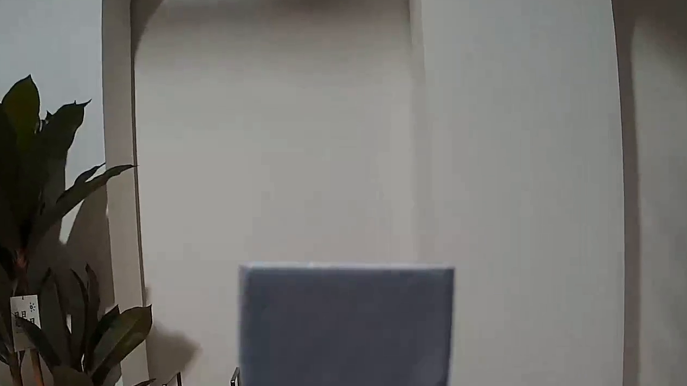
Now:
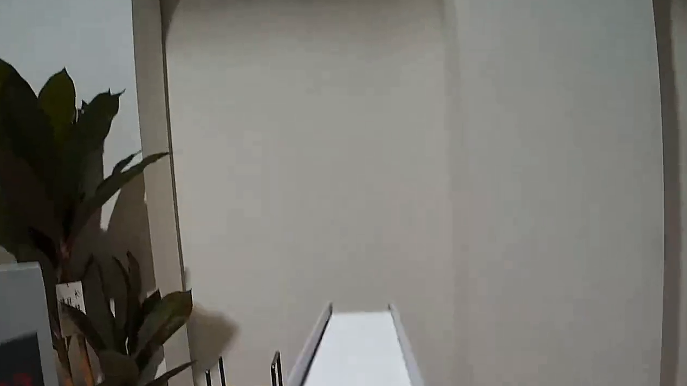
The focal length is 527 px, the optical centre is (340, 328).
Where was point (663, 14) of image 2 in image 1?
[625, 45]
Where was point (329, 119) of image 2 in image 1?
[296, 140]
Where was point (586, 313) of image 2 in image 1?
[549, 336]
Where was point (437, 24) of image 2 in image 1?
[404, 50]
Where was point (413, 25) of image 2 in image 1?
[382, 51]
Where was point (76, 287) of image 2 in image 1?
[31, 300]
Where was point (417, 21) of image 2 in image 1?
[385, 47]
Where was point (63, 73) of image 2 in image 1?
[28, 80]
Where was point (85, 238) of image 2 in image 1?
[43, 250]
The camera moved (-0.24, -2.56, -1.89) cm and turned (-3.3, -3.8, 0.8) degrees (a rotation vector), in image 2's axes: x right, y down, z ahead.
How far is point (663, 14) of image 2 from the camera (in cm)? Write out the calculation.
Match in image 1: (625, 45)
Lens distortion: too large to triangulate
Estimated depth ≈ 132.5 cm
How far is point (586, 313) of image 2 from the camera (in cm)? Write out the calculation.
Match in image 1: (549, 336)
Lens distortion: small
With the camera's turn undone = (549, 336) rotated by (3.3, 3.8, -0.8) degrees = (591, 302)
Disparity in y = 302 - 313 = -11 px
Pixels from centre = 302 - 328 = -26 px
Depth = (focal length × move down - pixels from centre × move ahead) / disparity = (527 × (-2.56) - (-26) × (-1.89)) / (-11) = (-1349.12 - 49.14) / (-11) = -1398.26 / (-11) = 127.1 cm
